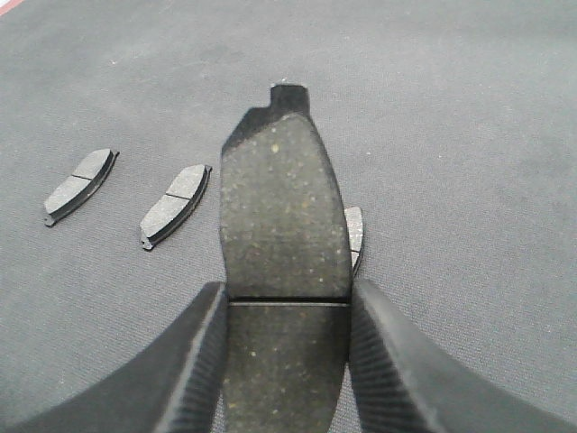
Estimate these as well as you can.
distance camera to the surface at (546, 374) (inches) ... 12.3
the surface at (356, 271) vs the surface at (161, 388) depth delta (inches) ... 12.1
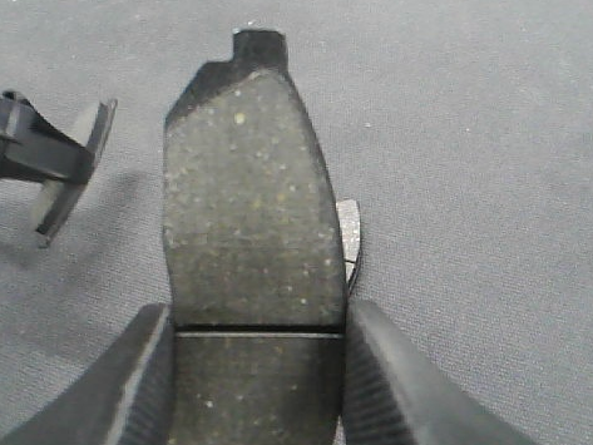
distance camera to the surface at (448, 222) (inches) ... 16.3
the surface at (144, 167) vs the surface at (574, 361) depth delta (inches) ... 4.7
